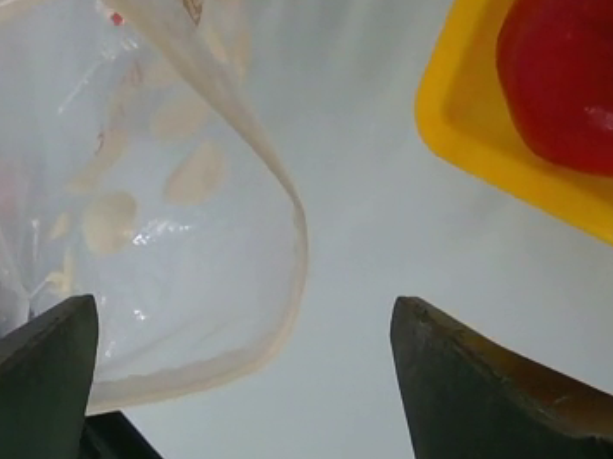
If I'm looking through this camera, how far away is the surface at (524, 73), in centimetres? 20.9 centimeters
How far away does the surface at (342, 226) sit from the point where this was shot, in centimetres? 34.3 centimeters
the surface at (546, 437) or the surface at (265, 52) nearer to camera the surface at (546, 437)
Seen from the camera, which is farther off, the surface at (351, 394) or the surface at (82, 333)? the surface at (351, 394)
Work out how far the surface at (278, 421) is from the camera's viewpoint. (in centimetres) 39.0 centimeters
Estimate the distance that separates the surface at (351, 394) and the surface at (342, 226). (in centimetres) 8.8 centimeters
